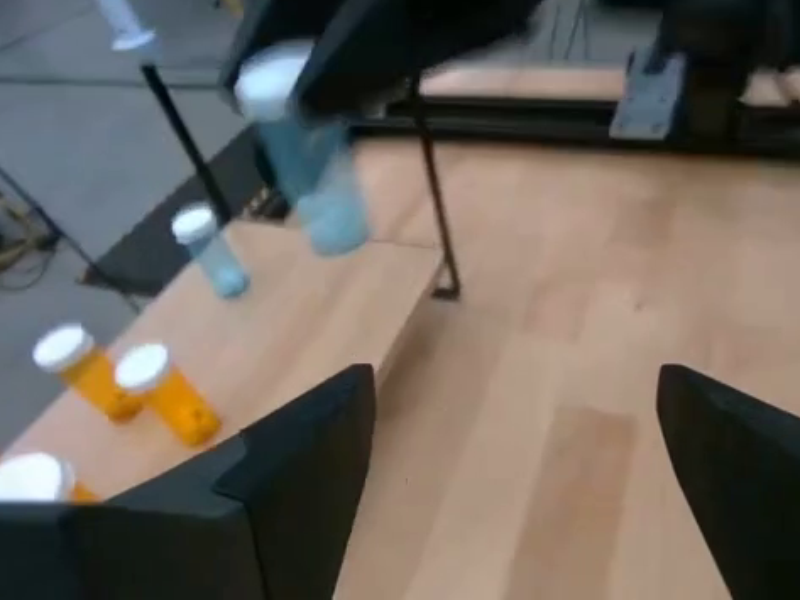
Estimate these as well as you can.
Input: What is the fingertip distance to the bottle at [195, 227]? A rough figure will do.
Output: The bottle at [195, 227] is 304mm away.
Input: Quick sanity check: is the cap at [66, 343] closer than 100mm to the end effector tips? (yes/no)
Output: no
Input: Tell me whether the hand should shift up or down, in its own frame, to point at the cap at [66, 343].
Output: Shift down.
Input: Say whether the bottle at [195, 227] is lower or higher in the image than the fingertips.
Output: In the image, the bottle at [195, 227] appears higher than the fingertips.
